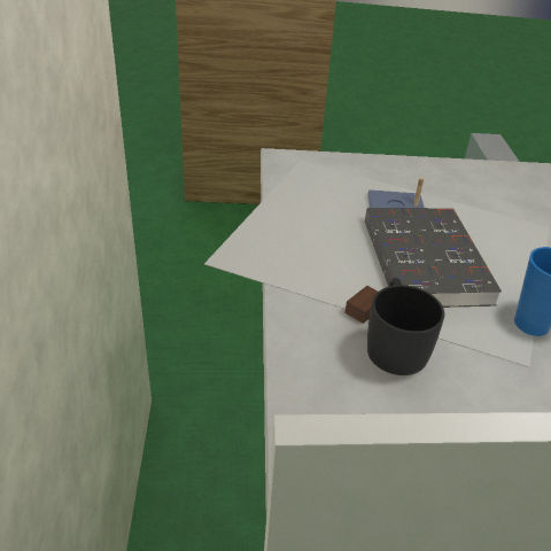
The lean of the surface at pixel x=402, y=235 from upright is 90 deg.
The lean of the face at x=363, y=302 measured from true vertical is 89 deg.
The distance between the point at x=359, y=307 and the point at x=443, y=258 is 175 mm.
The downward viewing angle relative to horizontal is 38 deg.
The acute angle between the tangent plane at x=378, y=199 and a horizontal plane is 0 deg.
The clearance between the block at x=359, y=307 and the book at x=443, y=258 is 18 mm.
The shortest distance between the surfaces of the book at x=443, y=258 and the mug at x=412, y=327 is 10 mm.
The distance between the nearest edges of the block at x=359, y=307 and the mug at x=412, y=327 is 9 mm.
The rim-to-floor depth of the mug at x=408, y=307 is 72 mm.
